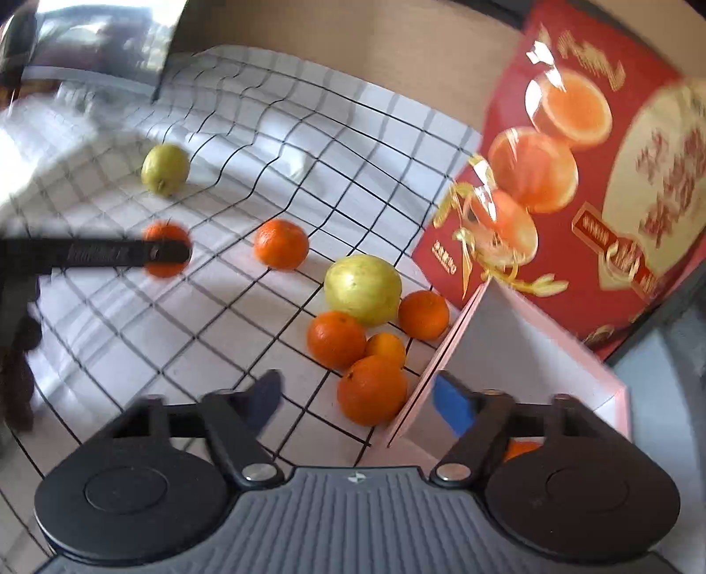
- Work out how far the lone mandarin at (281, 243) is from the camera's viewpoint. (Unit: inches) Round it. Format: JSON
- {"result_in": 11}
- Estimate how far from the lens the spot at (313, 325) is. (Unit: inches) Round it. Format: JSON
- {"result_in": 9}
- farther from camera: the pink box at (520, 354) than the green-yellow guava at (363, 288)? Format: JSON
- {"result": true}
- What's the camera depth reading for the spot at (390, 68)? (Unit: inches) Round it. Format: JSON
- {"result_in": 13}
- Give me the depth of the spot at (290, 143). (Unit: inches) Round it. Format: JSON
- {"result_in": 14}
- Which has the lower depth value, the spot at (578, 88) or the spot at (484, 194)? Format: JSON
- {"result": "spot at (578, 88)"}
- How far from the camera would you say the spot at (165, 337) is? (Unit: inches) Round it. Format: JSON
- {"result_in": 8}
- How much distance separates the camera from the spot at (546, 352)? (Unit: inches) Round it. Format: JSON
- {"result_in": 11}
